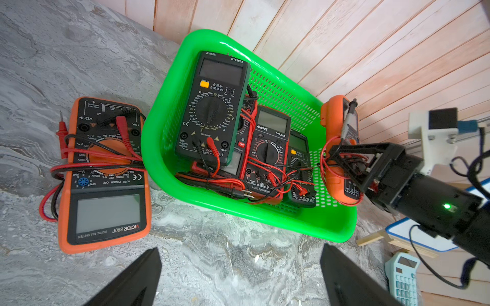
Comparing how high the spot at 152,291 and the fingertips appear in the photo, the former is lower.
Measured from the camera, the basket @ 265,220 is 21.8 cm away.
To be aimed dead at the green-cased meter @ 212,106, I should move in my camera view up.
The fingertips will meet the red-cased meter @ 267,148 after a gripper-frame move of 5.1 cm right, 4.6 cm down and 23.5 cm forward.
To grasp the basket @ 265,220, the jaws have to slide right.
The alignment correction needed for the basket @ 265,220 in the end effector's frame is 3.1 cm right and 7.8 cm down.
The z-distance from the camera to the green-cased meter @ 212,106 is 24.1 cm.
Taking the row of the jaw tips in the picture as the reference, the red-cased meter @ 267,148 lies above it.
